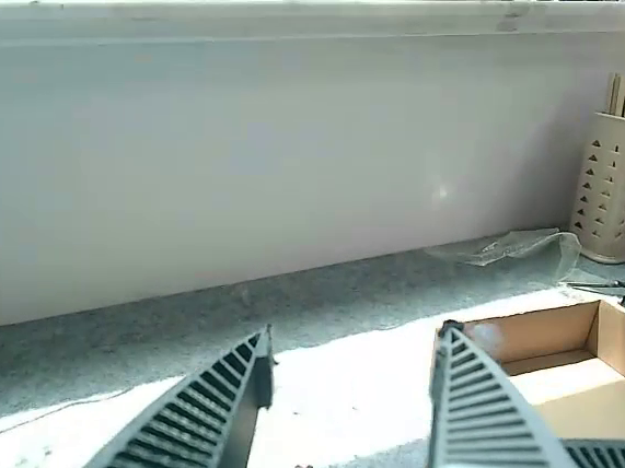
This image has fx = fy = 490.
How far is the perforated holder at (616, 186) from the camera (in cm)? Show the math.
True span ≈ 16.8 cm
Opposite edges: (610, 115), (610, 262)
Span in the image = 262 - 115 = 147 px
Depth = focal length × true span / span in the image = 490 × 16.8 / 147 = 56.0 cm
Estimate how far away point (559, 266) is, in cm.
56.9
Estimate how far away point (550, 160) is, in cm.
62.7
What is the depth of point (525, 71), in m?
0.56
